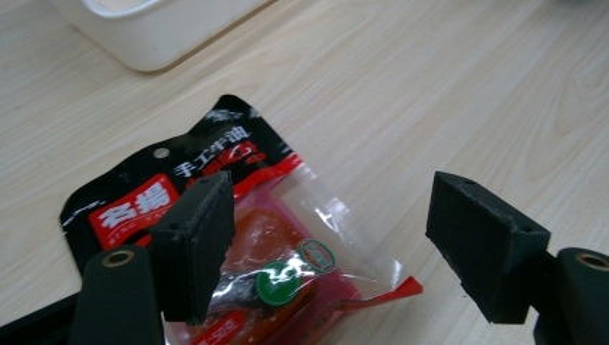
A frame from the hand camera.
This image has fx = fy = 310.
Q: Can you tell me which is farther away, the spot at pixel x=243, y=180 or the spot at pixel x=61, y=144?
A: That would be the spot at pixel x=61, y=144.
Q: At what distance from the camera does the spot at pixel x=546, y=214 appear?
A: Somewhere near 16.0 cm.
Q: What's the range from the camera to the spot at pixel x=243, y=158?
A: It's 16.9 cm away.
Q: Compute the depth of the spot at pixel x=95, y=276 in camera coordinates.
A: The camera is 6.0 cm from the spot at pixel x=95, y=276.
Q: Say the depth of the spot at pixel x=388, y=127.
A: It's about 19.4 cm away.
Q: Find the real distance, not the image one, between the spot at pixel x=61, y=144 and the spot at pixel x=480, y=176.
A: My estimate is 25.6 cm.
